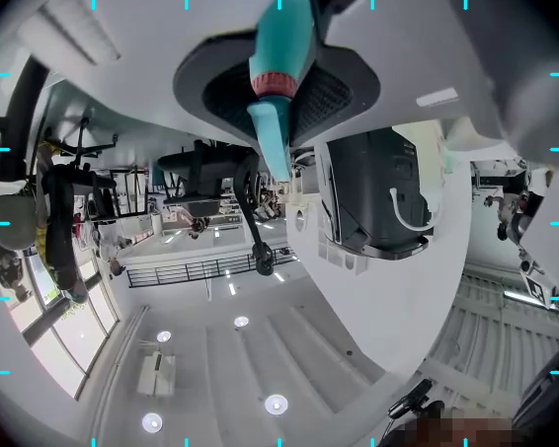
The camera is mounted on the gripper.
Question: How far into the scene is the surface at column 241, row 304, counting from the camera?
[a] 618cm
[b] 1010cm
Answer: [a] 618cm

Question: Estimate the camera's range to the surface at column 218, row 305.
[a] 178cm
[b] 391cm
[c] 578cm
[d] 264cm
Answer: [c] 578cm

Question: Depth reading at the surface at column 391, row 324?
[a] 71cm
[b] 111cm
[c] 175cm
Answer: [c] 175cm

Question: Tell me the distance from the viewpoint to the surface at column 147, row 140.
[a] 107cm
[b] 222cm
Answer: [a] 107cm

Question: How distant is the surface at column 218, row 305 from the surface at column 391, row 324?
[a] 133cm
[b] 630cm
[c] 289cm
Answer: [b] 630cm

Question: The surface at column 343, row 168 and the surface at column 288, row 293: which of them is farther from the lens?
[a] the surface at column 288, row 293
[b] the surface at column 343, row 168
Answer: [a] the surface at column 288, row 293

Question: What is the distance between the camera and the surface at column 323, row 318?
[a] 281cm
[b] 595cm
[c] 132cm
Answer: [b] 595cm

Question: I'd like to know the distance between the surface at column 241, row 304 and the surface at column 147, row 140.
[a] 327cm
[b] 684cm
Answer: [b] 684cm

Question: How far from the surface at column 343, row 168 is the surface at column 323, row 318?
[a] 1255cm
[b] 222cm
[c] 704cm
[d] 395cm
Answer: [c] 704cm

